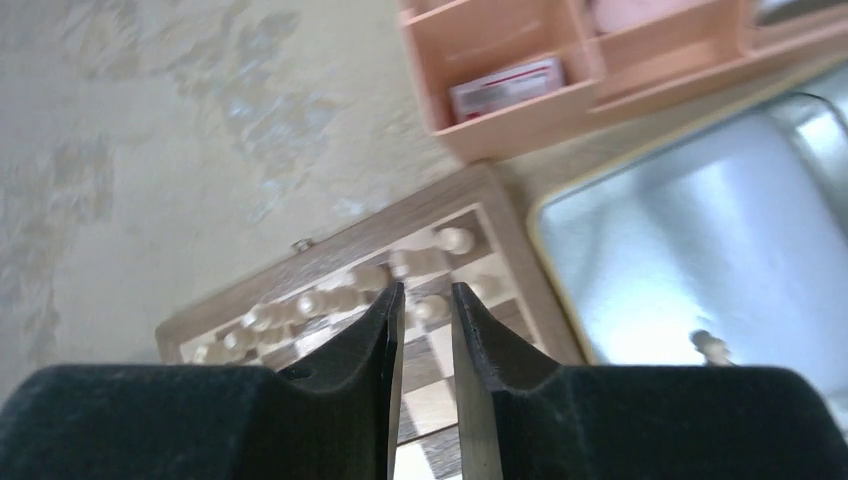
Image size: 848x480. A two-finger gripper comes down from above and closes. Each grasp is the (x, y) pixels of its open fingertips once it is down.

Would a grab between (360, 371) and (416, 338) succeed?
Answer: No

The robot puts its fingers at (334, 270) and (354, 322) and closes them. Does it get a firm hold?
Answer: Yes

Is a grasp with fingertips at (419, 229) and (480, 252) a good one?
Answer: No

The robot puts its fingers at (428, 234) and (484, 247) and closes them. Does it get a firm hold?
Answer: No

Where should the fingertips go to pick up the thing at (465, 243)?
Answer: [[455, 270], [456, 211]]

